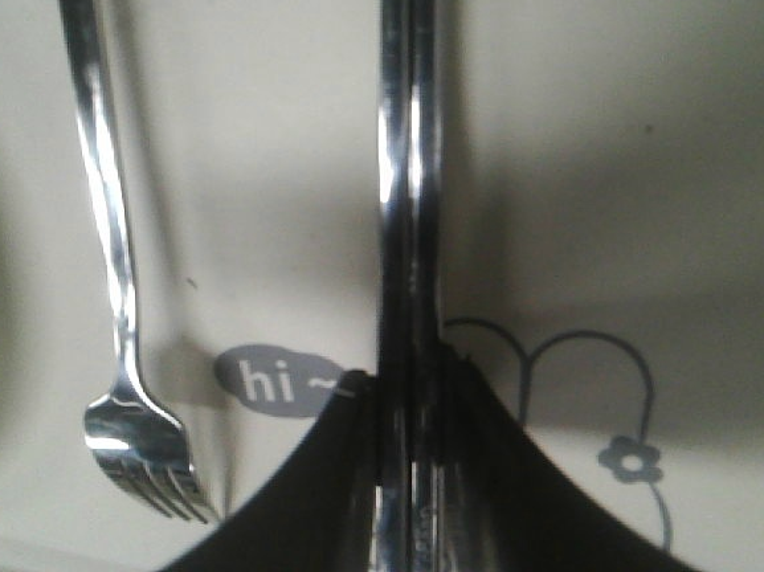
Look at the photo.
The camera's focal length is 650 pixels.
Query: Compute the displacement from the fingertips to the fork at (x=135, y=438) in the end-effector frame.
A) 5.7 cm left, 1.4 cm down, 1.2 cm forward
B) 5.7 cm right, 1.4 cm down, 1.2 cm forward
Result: A) 5.7 cm left, 1.4 cm down, 1.2 cm forward
